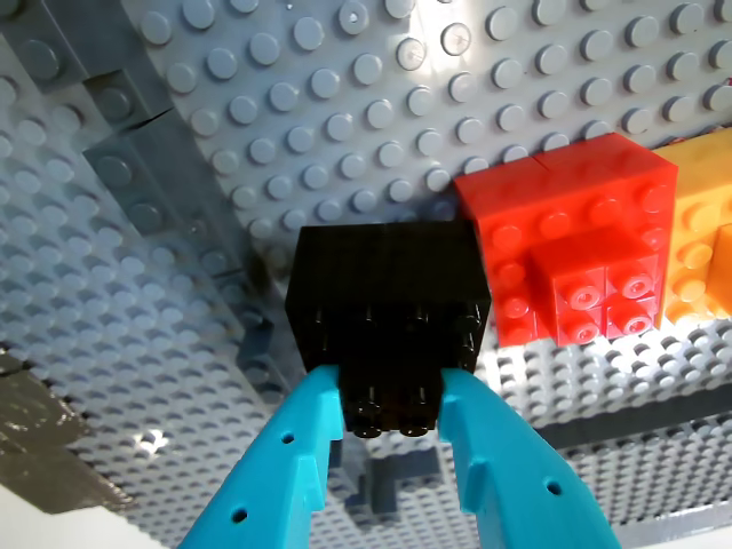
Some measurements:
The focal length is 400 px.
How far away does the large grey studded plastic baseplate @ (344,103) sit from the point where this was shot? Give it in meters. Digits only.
0.068

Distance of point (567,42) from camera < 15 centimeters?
yes

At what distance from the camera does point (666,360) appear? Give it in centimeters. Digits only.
10.9

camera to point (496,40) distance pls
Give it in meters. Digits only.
0.063

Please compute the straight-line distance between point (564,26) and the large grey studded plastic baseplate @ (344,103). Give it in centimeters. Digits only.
3.7

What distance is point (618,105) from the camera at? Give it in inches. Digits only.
2.7

